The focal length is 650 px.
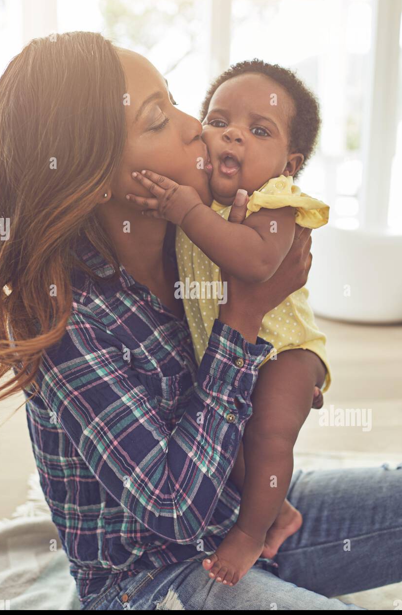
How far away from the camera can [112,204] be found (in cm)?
109

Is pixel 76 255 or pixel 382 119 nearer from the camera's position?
pixel 76 255

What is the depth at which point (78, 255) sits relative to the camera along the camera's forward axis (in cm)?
105

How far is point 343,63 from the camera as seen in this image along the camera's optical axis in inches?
217

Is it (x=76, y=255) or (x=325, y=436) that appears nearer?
(x=76, y=255)

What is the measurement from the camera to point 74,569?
3.59 feet

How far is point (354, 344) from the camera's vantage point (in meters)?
3.82

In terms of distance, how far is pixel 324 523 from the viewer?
1.25 m

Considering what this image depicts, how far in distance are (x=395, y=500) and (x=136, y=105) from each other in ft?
2.84

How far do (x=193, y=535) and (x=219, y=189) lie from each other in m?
0.60

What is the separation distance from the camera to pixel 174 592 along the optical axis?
3.31 feet

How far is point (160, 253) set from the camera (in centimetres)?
118

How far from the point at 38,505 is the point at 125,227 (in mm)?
1147

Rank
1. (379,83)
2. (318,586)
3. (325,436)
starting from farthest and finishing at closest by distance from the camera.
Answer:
(379,83) > (325,436) > (318,586)

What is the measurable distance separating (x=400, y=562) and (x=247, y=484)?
1.15ft

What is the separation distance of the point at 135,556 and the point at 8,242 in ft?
1.74

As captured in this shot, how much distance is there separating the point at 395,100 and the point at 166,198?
455 centimetres

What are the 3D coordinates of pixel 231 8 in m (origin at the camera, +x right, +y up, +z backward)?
(0.22, 2.14, -4.69)

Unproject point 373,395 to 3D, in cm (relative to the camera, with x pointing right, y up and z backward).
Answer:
(80, -41, -301)

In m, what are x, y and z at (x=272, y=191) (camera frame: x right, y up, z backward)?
(0.13, 0.20, -1.15)

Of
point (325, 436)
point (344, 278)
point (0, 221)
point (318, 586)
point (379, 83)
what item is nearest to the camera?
point (0, 221)

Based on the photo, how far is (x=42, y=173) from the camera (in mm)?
958

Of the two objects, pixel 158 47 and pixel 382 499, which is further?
pixel 158 47
